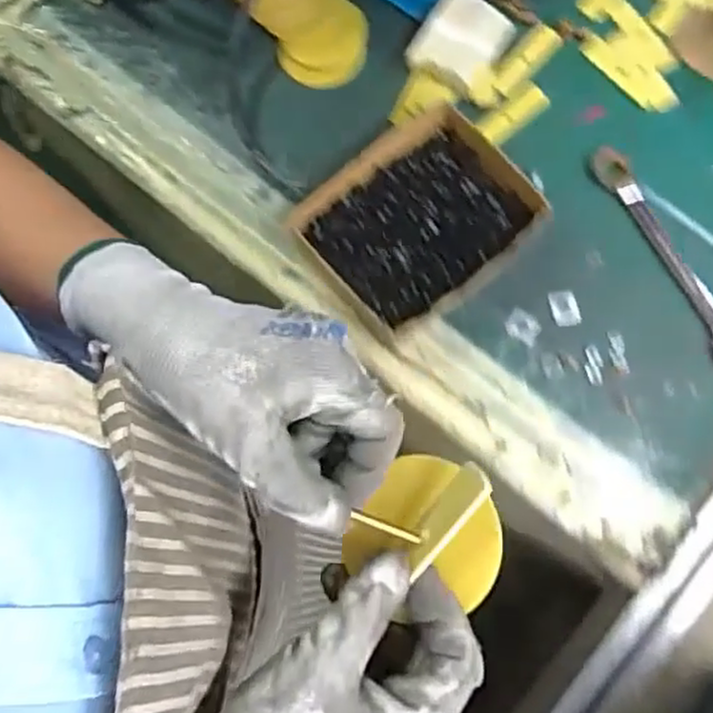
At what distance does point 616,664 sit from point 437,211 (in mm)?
381

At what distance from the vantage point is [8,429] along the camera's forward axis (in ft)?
0.768

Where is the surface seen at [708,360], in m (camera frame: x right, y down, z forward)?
(0.280, 0.003, 0.570)

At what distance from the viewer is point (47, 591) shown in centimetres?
23.4

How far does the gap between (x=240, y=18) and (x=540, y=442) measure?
46.6cm

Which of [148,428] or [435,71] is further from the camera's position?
[435,71]

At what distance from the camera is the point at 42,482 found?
0.240 m

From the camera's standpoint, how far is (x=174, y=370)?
0.288 m

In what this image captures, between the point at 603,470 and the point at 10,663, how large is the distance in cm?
44.8

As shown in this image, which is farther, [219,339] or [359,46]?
[359,46]

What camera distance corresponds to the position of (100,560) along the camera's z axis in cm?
25.3

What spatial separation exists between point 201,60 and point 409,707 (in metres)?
0.591

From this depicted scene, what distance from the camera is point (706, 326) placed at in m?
0.577

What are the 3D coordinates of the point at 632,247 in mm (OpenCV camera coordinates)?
(230, -91, 596)

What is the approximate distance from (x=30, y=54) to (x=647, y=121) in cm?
57.7

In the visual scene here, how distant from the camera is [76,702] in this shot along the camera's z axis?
0.770 ft

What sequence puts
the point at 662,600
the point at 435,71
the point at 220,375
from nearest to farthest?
the point at 220,375 → the point at 662,600 → the point at 435,71

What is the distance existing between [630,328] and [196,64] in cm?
46.1

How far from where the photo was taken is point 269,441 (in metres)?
0.283

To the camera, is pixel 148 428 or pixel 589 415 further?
pixel 589 415

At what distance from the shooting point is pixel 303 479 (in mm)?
286

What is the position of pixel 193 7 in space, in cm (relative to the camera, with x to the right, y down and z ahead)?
(-15.4, -33.0, 66.2)

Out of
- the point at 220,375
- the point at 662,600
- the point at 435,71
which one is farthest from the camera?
the point at 435,71
